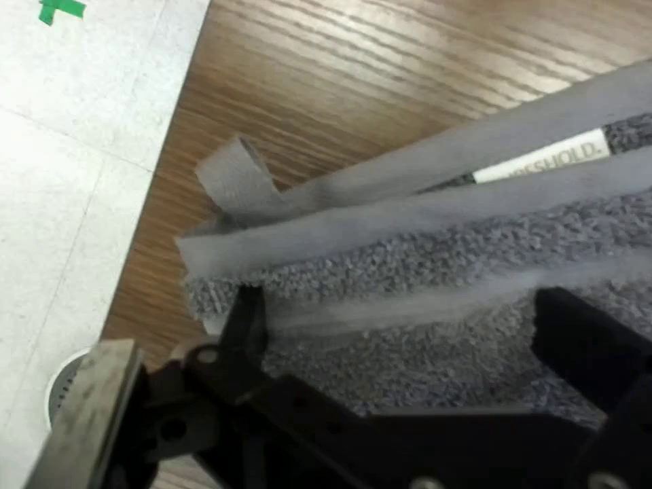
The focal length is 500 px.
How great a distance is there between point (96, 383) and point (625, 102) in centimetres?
15.9

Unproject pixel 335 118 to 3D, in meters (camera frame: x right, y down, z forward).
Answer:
(0.003, -0.045, 0.180)

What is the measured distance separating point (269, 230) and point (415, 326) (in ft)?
0.181

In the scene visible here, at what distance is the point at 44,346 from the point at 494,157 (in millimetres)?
1107

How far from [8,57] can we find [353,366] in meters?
1.088

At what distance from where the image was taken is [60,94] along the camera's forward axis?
3.150 feet

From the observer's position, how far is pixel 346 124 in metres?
0.180

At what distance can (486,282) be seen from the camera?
157 mm

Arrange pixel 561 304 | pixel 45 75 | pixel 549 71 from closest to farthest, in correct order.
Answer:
pixel 561 304
pixel 549 71
pixel 45 75

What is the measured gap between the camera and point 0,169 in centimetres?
98.2

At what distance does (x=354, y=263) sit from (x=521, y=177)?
5.6cm

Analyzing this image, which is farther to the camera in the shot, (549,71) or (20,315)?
(20,315)

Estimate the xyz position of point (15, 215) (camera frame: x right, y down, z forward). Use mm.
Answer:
(-624, -58, 992)

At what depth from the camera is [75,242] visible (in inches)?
39.19

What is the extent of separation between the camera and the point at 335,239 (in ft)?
0.513

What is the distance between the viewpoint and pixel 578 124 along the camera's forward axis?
0.150 meters

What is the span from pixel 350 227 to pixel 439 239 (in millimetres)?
28

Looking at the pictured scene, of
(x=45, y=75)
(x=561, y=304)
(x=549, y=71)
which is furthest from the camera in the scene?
(x=45, y=75)

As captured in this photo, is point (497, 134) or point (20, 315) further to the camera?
point (20, 315)

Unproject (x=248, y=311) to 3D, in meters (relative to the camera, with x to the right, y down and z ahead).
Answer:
(-0.022, 0.019, 0.138)

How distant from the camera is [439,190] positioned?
6.23 inches

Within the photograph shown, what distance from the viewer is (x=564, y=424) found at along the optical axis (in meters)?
0.095

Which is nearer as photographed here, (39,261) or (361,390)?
(361,390)
